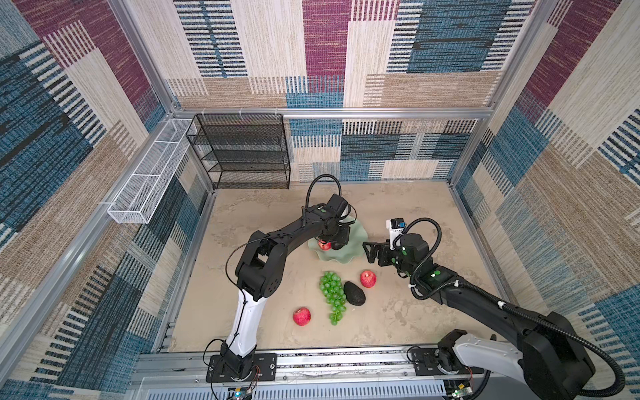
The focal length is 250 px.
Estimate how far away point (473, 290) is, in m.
0.547
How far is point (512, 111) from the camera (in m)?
0.879
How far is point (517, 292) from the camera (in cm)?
87.6
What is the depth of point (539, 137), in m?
0.763
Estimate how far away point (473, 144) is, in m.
1.089
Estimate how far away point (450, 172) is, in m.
1.236
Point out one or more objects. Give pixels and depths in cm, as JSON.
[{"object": "green grape bunch", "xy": [332, 287], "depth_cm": 86.8}, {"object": "black wire shelf rack", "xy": [238, 151], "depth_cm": 112.9}]
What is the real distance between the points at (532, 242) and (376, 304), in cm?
53.6
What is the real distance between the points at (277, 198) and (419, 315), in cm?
74.6
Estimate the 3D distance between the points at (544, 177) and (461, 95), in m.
0.405
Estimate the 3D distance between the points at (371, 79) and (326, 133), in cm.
27.4
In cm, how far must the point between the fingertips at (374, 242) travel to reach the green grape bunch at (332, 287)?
21.4
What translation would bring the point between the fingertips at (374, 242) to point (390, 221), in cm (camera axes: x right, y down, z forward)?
2.7, -7.4, -9.2
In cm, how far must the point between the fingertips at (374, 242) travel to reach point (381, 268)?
15.7
